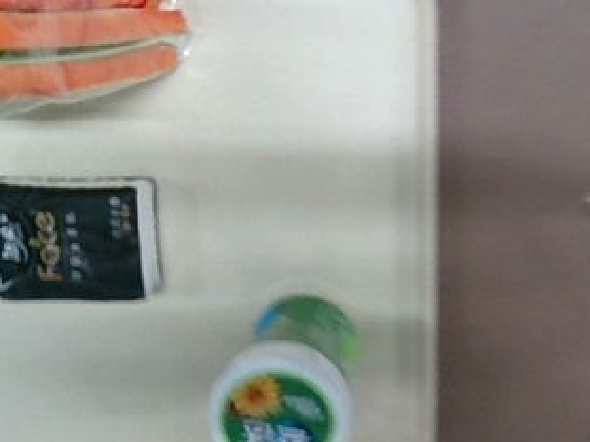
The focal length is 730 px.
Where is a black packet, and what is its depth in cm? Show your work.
Position in the image: (69, 238)
Edge pixels: (68, 185), (70, 299)
Size in pixels = sqrt((70 - 68)^2 + (299 - 185)^2) = 114 px
Actual size ≈ 5.2 cm
Distance = focal length * actual size / size in pixels = 730 * 5.2 / 114 = 33.3 cm
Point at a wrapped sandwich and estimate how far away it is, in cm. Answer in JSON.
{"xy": [23, 21], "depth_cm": 25.0}
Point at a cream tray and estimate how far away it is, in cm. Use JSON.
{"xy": [393, 86], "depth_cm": 33.0}
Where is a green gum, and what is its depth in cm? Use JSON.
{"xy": [281, 410], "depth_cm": 28.1}
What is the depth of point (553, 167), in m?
0.339
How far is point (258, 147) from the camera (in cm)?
33.9
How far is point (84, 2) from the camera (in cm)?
27.4
